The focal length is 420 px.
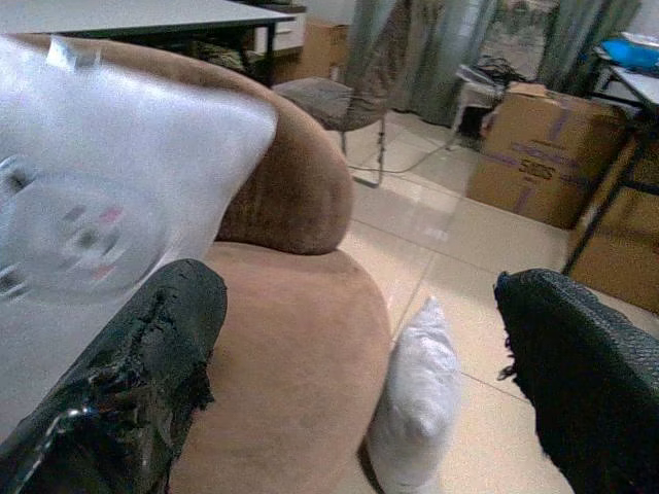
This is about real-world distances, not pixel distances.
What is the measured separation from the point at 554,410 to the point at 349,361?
589 millimetres

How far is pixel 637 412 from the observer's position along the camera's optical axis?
0.062 m

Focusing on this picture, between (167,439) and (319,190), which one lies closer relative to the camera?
(167,439)

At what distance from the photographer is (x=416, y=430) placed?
0.602 meters

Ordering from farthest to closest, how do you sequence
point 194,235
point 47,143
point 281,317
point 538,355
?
point 281,317 → point 194,235 → point 47,143 → point 538,355

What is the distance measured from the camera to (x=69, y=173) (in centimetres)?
25.6

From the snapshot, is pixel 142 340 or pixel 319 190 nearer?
pixel 142 340

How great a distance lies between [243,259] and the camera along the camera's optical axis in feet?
2.664

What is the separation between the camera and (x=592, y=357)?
6.9 centimetres

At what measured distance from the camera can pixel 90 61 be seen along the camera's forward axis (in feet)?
0.923

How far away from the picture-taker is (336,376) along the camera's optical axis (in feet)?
2.030

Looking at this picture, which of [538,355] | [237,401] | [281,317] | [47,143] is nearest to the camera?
[538,355]

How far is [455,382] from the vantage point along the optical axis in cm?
69.7

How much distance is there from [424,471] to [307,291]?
1.201 feet

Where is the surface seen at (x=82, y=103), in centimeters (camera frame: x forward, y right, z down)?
(26.6, -15.4, -8.9)

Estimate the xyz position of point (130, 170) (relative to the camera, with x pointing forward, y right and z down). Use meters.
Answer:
(0.277, -0.130, -0.049)

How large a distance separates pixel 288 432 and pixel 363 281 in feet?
1.228

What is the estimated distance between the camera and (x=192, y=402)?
77mm

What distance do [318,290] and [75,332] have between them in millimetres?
504

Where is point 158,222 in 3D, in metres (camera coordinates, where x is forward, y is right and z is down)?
(0.292, -0.117, -0.015)

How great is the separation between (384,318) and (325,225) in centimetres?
21.5

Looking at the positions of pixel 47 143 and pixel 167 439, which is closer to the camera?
pixel 167 439
